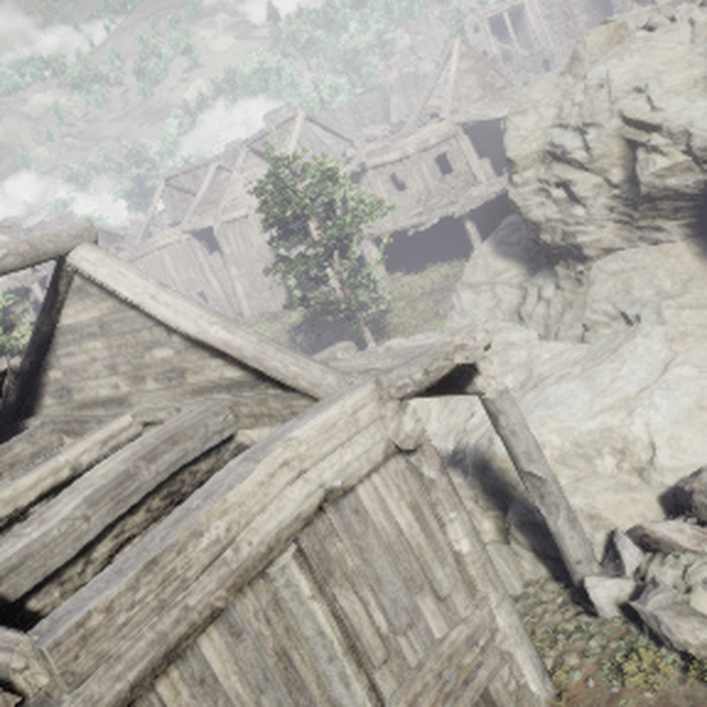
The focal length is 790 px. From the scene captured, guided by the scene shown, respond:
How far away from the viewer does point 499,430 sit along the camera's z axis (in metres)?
10.8

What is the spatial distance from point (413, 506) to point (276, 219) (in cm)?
1699

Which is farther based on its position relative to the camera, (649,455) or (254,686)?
(649,455)

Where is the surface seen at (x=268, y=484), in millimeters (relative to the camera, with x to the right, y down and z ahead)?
(-815, 1209, 7405)

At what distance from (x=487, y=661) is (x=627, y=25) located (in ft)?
47.3

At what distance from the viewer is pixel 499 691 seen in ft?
31.1

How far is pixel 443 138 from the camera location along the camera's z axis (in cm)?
3270

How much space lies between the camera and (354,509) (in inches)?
324

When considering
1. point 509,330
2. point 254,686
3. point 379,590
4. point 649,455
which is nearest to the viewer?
point 254,686

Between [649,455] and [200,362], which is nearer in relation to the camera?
[200,362]

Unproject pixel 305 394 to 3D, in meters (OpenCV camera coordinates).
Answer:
(-0.57, 0.43, 8.96)

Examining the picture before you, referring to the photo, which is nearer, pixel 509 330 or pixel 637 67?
pixel 637 67

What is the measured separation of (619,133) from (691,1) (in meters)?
4.80

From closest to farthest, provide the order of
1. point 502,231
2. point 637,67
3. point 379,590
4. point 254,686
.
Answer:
1. point 254,686
2. point 379,590
3. point 637,67
4. point 502,231

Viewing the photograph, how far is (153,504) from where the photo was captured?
9164 millimetres

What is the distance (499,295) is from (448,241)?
15153 millimetres

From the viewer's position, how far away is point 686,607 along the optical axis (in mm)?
10145

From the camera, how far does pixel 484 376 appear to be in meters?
10.6

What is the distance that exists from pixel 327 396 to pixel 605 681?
16.8 ft

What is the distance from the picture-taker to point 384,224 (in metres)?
33.3

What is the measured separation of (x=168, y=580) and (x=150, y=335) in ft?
15.9

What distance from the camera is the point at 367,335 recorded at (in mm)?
26653

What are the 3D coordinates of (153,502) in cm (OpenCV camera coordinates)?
(-237, 171, 917)
